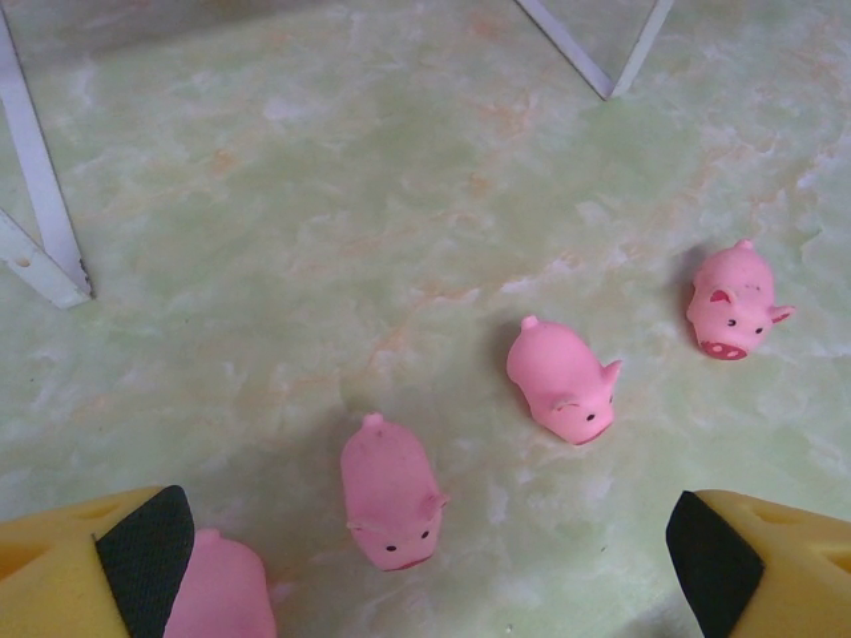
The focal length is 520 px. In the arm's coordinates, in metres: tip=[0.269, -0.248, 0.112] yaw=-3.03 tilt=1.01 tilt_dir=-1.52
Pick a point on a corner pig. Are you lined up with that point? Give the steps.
Corner pig: pixel (731, 311)
Spot straight below the gripper: (407, 529)
Offset right in the picture ≈ 0.125 m
Offset up in the picture ≈ 0.083 m
Picture right, in the arm's axes = (cos(yaw), sin(yaw)) = (cos(-3.03), sin(-3.03)) = (-0.994, -0.111)
Picture up, in the arm's axes = (-sin(yaw), cos(yaw)) = (0.111, -0.994)
Move = offset right × picture right + offset up × picture up = 0.125 × (-0.994, -0.111) + 0.083 × (0.111, -0.994) = (-0.115, -0.096) m
New position = tip + move = (0.269, -0.248) + (-0.115, -0.096) = (0.154, -0.344) m
Distance to move = √((-0.115)² + (-0.096)²) = 0.150 m
Lined up (within 0.02 m)? 0.150 ≥ 0.02, so no
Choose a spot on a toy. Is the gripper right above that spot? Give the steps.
Toy: pixel (565, 386)
Spot straight below the gripper: (407, 529)
Offset right in the picture ≈ 0.054 m
Offset up in the picture ≈ 0.048 m
Picture right, in the arm's axes = (cos(yaw), sin(yaw)) = (cos(-3.03), sin(-3.03)) = (-0.994, -0.111)
Picture up, in the arm's axes = (-sin(yaw), cos(yaw)) = (0.111, -0.994)
Move = offset right × picture right + offset up × picture up = 0.054 × (-0.994, -0.111) + 0.048 × (0.111, -0.994) = (-0.048, -0.054) m
New position = tip + move = (0.269, -0.248) + (-0.048, -0.054) = (0.221, -0.302) m
Distance to move = √((-0.048)² + (-0.054)²) = 0.072 m
Lined up (within 0.02 m)? 0.072 ≥ 0.02, so no
